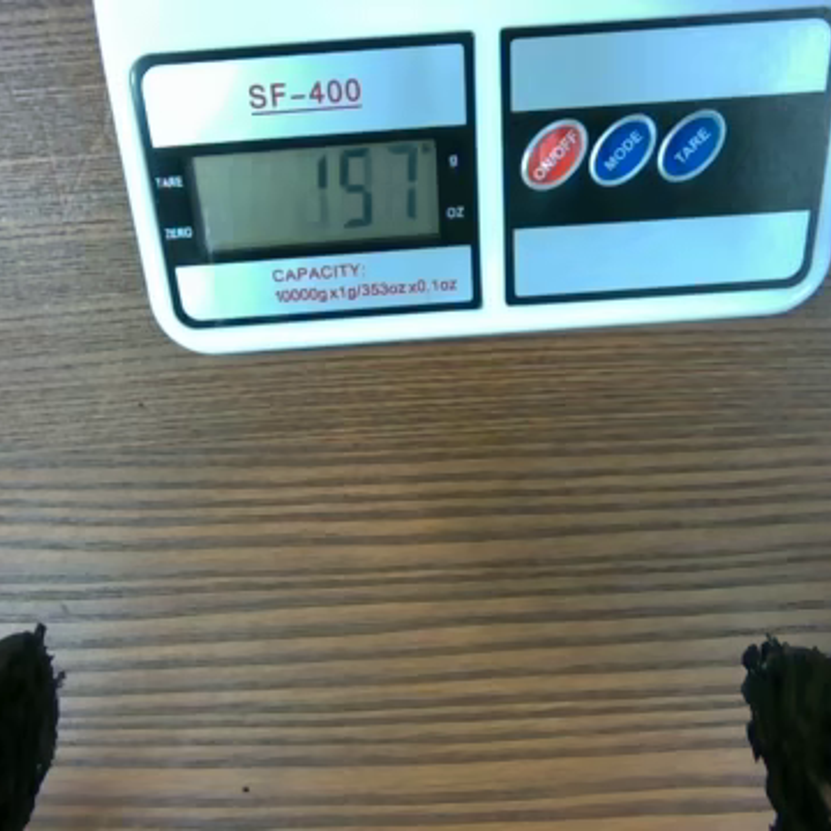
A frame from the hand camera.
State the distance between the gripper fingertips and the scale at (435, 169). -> About 0.104 meters straight-line.
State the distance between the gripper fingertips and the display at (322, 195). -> About 0.103 meters straight-line.
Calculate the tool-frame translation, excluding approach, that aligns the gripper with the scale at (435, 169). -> In the gripper's own frame, pointing the fingers straight at the scale at (435, 169) calls for a shift of 0.004 meters to the right and 0.050 meters up.
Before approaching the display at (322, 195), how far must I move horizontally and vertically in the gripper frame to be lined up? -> The gripper should go 0.020 meters to the left and 0.045 meters up.
